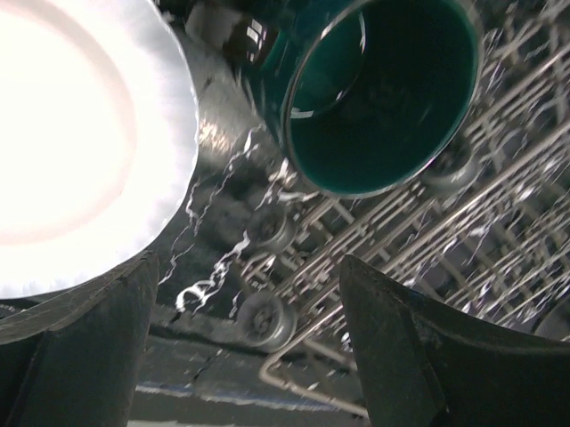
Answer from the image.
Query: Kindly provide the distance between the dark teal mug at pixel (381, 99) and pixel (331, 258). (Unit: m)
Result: ~0.161 meters
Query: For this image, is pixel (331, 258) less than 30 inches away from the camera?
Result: yes
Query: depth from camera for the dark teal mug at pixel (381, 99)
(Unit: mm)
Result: ~207 millimeters
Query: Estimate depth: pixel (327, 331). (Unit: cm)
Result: ~40.6 centimeters
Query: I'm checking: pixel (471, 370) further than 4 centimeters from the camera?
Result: yes
